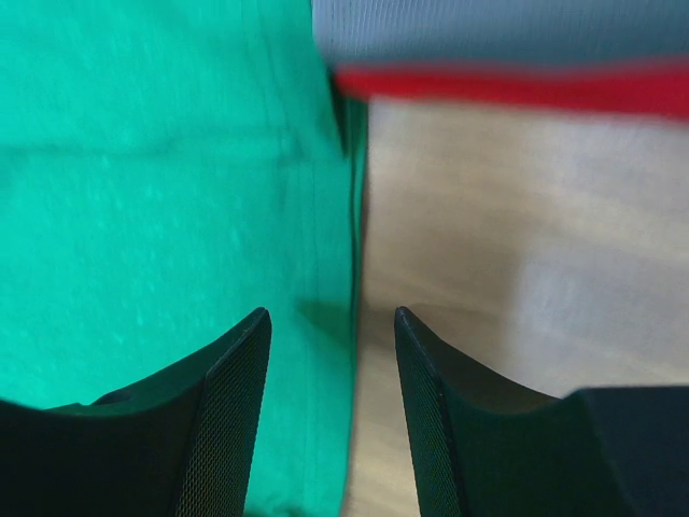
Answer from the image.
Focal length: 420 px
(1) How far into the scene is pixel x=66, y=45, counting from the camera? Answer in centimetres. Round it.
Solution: ~14 centimetres.
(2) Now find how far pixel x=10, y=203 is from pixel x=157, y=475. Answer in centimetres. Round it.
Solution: ~18 centimetres.
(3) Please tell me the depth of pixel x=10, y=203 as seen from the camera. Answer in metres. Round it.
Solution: ~0.19 metres.
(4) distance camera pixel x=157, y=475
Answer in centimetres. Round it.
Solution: ~6 centimetres.
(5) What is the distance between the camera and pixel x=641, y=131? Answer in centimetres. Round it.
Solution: ~11 centimetres.
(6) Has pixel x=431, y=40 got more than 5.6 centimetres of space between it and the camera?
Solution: Yes.
